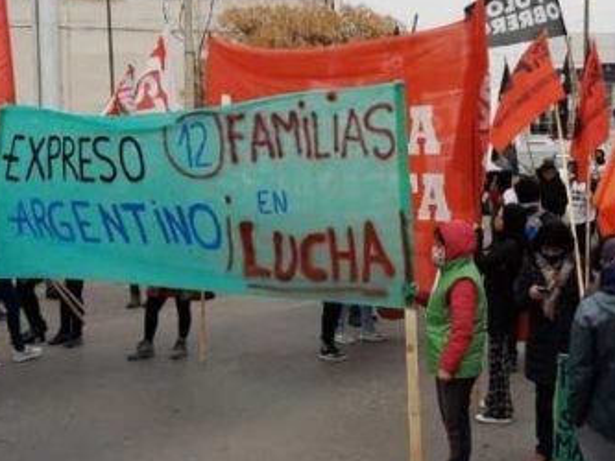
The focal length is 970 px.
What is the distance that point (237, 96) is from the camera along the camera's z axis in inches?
374

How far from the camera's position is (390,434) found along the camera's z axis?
22.9ft

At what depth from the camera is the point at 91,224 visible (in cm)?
808

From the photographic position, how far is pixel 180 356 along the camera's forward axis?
9415 millimetres

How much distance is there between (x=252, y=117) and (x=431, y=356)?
2.31 metres

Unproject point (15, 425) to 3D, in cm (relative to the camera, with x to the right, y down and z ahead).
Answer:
(-217, 145, 750)

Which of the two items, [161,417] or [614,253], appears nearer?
[614,253]

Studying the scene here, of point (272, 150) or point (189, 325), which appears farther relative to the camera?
point (189, 325)

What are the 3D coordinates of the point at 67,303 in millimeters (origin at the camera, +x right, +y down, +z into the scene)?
(-2396, 727, 9996)

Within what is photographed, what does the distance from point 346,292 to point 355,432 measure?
3.89ft

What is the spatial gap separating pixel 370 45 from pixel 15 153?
3113 millimetres

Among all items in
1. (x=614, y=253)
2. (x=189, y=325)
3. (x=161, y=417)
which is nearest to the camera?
(x=614, y=253)

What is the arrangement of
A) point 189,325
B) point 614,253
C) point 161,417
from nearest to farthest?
point 614,253 < point 161,417 < point 189,325

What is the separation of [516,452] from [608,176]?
275 centimetres

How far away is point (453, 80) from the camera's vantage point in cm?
773

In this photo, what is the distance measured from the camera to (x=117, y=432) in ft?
23.8

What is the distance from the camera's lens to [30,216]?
27.2 ft

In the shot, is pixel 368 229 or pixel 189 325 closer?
pixel 368 229

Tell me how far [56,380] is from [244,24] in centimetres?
3561

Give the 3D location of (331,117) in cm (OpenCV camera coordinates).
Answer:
(17, -77, 654)

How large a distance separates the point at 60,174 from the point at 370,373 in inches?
125

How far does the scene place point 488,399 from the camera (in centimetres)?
727

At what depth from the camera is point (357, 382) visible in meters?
8.42
